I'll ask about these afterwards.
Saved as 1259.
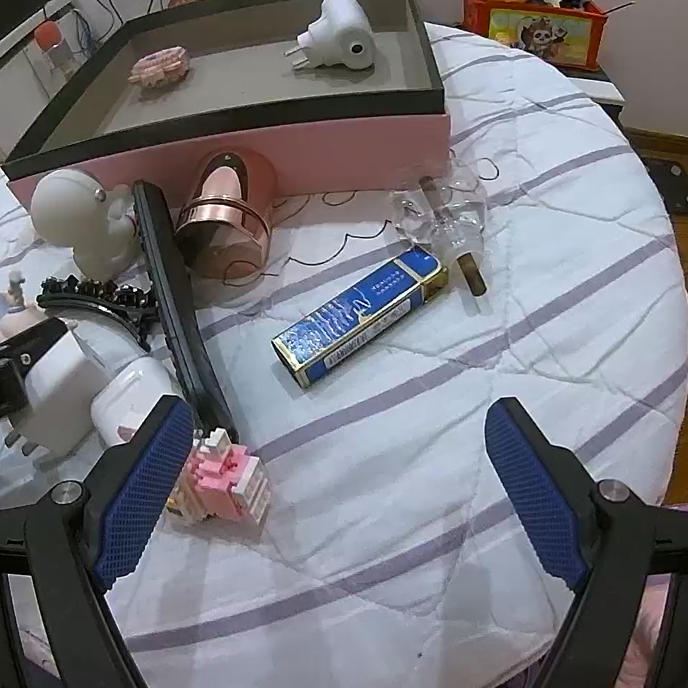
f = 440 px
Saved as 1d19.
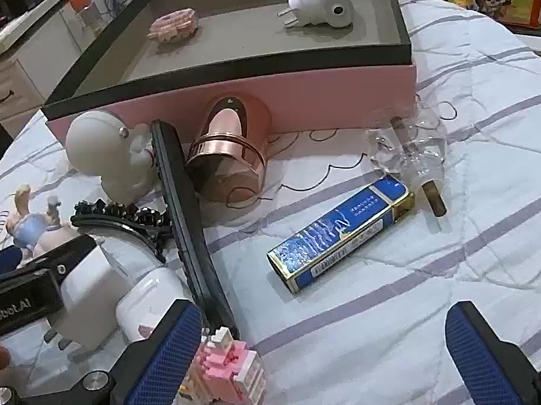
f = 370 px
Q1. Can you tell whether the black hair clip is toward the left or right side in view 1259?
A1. Left.

